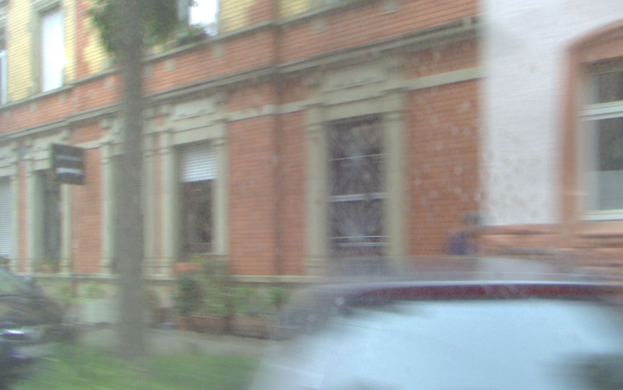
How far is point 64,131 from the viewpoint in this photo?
534 inches

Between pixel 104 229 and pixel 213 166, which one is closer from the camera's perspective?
pixel 213 166

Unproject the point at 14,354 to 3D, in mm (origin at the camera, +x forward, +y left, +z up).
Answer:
(6012, 3154, -1629)

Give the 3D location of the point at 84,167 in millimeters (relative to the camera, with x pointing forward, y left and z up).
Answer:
(12601, 4916, 545)

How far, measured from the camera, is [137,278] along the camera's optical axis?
493cm

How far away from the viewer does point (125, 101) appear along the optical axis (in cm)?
506

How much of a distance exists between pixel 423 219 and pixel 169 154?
5.41 meters

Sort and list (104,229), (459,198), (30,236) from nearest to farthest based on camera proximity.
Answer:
1. (459,198)
2. (104,229)
3. (30,236)

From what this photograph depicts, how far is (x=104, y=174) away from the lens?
489 inches

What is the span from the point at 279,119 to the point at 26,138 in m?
8.11

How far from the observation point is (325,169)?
366 inches

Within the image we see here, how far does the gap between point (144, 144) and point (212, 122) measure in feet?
18.6

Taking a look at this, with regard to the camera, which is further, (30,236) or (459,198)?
(30,236)

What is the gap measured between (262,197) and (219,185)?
0.99 meters

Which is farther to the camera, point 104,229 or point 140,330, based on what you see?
point 104,229

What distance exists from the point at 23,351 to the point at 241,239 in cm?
447

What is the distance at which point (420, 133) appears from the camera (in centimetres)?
835

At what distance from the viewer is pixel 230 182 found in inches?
404

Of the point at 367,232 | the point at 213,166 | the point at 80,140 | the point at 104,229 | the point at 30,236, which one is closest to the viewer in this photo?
the point at 367,232

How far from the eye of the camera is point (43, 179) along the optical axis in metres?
14.5

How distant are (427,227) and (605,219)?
229 cm

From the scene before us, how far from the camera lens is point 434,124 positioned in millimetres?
8248

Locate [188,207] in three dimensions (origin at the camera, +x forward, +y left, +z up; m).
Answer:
(11.36, 2.43, -0.25)
